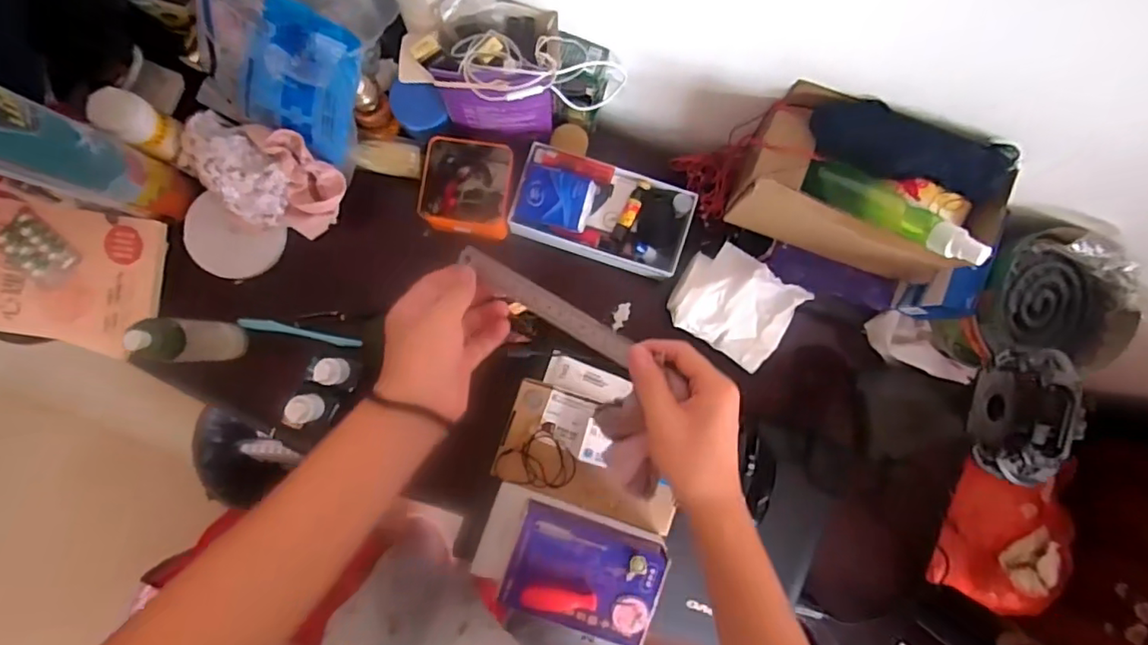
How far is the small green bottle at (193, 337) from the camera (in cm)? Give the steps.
Edge pixels: (122, 337), (249, 343)
Real size ~ 12.8 cm
Size in pixels = sqrt((249 - 122)**2 + (343 - 337)**2) = 127 px
Focal length ~ 590 px
Distance from the camera = focal length * real size / size in pixels = 590 * 12.8 / 127 = 59.5 cm
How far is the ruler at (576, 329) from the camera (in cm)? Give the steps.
Edge pixels: (458, 256), (687, 389)
Real size ~ 20.4 cm
Size in pixels = sqrt((687 - 458)**2 + (389 - 256)**2) = 265 px
Distance from the camera = focal length * real size / size in pixels = 590 * 20.4 / 265 = 45.4 cm
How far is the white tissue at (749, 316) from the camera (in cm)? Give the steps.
Edge pixels: (683, 272), (783, 335)
Real size ~ 12.7 cm
Size in pixels = sqrt((783 - 683)**2 + (335 - 272)**2) = 118 px
Distance from the camera = focal length * real size / size in pixels = 590 * 12.7 / 118 = 63.5 cm
